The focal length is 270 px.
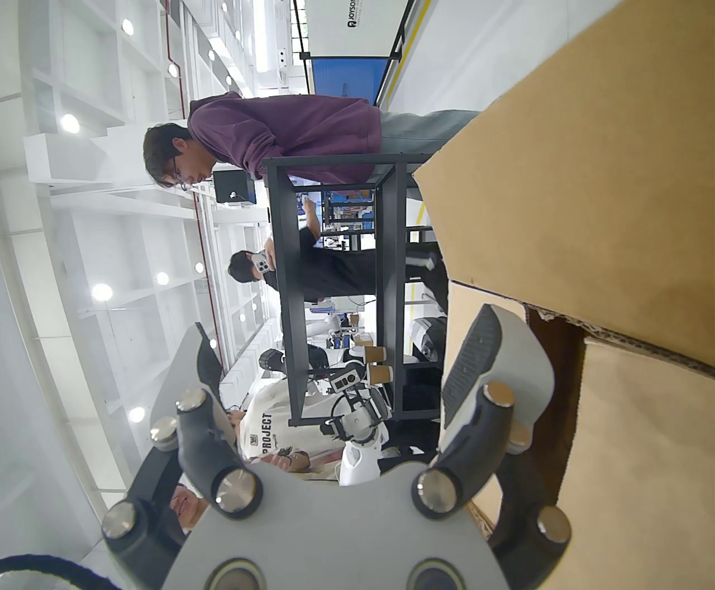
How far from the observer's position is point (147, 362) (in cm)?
404.6

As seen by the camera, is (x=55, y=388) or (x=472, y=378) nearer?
(x=472, y=378)

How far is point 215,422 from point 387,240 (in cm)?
81.9

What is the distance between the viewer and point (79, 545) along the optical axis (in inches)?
114.98

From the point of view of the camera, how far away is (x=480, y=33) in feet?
4.297

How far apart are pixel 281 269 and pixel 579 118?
0.687 m

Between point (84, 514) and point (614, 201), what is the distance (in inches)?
203.78

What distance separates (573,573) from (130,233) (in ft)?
15.900

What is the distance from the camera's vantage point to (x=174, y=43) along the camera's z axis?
12.124 feet

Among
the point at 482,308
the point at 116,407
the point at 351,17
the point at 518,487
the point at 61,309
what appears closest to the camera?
the point at 518,487

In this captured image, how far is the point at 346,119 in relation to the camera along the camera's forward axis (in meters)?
0.762

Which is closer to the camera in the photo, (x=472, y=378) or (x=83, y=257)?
(x=472, y=378)

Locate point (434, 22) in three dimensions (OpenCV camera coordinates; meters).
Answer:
(0.647, -2.011, 1.763)

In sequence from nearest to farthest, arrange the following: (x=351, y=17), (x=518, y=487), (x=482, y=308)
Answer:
(x=518, y=487), (x=482, y=308), (x=351, y=17)

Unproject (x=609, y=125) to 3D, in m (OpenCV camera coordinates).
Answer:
(0.088, -0.058, 0.079)

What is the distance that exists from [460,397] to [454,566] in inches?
1.74

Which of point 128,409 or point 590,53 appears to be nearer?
point 590,53

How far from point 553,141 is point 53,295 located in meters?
3.964

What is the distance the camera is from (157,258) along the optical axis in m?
4.146

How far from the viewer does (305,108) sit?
0.779 m

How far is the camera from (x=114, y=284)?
11.380ft

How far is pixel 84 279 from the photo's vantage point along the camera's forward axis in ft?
10.027

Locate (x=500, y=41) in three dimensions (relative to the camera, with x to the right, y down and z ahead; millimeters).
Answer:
(762, -1262, 1178)
